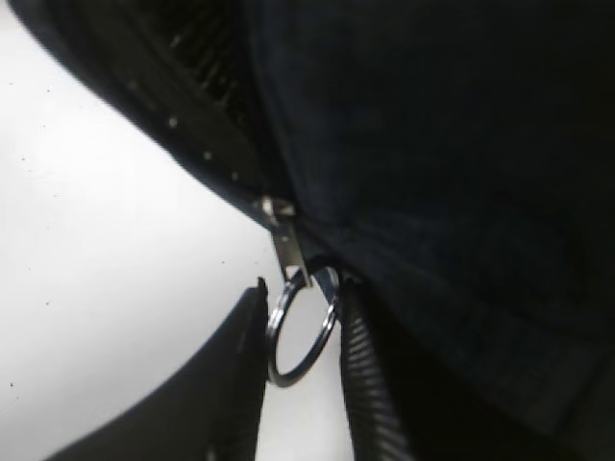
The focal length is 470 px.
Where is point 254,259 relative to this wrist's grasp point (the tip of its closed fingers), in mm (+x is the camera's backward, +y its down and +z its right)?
(-69, -6, -21)

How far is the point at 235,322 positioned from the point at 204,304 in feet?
0.316

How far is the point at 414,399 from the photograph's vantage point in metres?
0.071

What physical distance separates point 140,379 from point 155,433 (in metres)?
0.131

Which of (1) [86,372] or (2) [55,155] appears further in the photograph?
(2) [55,155]

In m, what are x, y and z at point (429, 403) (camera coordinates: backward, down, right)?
(-0.069, 0.028, 0.017)

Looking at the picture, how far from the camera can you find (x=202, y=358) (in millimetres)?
83

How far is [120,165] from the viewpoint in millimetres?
233

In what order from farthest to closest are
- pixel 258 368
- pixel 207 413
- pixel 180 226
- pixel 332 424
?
pixel 180 226
pixel 332 424
pixel 258 368
pixel 207 413

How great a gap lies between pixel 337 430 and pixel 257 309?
7.6cm

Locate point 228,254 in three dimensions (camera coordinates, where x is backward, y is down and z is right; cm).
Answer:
(-19.4, 1.7, -3.4)

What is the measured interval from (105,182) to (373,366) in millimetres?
189

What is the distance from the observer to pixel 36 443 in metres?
0.180

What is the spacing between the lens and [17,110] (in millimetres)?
275

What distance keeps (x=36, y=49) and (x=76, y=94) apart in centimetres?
6.3

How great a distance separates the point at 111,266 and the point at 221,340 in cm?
13.8

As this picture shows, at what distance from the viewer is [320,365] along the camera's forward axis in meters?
0.165

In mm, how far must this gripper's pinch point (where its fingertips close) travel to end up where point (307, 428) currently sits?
58

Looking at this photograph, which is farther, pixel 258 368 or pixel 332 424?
pixel 332 424

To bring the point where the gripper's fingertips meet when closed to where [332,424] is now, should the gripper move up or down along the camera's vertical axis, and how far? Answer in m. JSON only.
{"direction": "down", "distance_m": 0.044}

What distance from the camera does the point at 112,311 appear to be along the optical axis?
7.77 inches

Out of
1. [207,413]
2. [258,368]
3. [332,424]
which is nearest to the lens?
[207,413]

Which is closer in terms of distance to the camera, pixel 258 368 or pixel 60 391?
pixel 258 368

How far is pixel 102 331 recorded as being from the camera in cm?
19.5

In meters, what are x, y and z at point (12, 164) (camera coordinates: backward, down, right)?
(-0.255, -0.026, -0.160)

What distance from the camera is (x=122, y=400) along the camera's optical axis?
17.9 centimetres

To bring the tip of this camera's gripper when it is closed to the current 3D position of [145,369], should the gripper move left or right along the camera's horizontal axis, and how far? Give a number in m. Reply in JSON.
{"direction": "left", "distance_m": 0.062}
